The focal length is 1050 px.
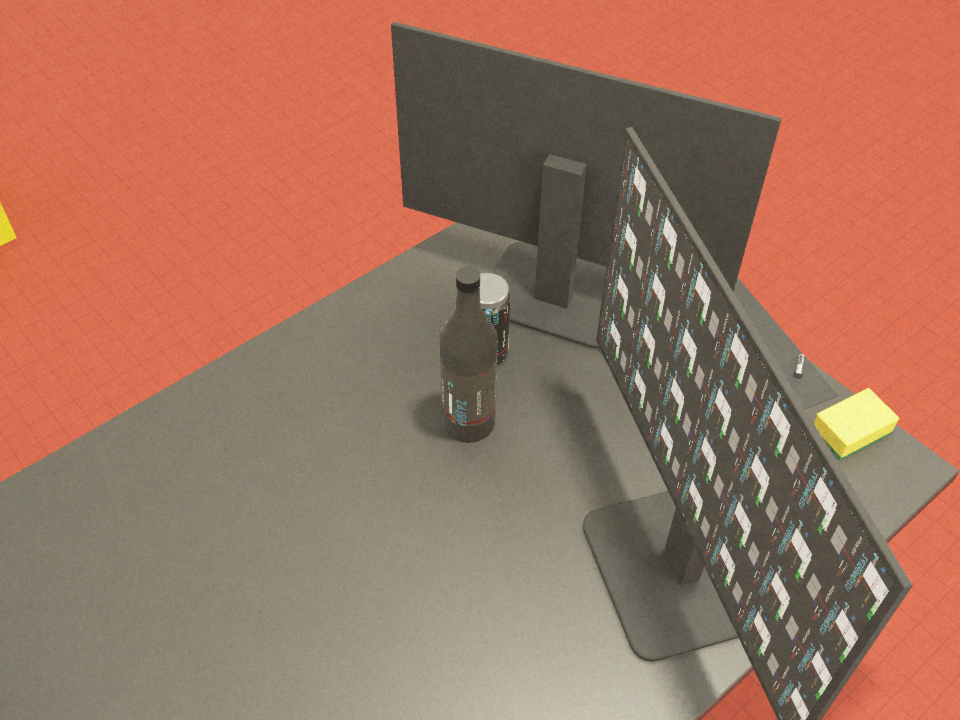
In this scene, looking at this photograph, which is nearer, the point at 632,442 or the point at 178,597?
the point at 178,597

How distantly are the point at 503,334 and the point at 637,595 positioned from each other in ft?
1.395

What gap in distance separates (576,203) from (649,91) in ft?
0.678

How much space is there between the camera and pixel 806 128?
10.241 feet

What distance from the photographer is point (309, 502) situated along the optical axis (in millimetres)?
1425

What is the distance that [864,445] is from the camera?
1.479m

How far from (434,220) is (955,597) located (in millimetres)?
1568

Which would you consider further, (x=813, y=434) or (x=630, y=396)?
(x=630, y=396)

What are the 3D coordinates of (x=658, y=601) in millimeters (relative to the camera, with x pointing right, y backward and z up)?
(225, -1323, -305)

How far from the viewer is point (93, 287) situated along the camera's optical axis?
8.826ft

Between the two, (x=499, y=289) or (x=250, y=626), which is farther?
(x=499, y=289)

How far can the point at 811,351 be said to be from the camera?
2565mm

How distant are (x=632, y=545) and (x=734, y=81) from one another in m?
2.276

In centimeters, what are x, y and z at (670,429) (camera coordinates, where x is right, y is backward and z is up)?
(22.2, -122.3, -8.1)

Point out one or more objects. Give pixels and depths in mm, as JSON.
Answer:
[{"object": "sponge", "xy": [855, 423], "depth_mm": 1468}]

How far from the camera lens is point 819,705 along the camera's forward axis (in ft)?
3.255

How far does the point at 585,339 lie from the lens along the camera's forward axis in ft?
5.249

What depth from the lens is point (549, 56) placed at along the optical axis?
334.9 cm
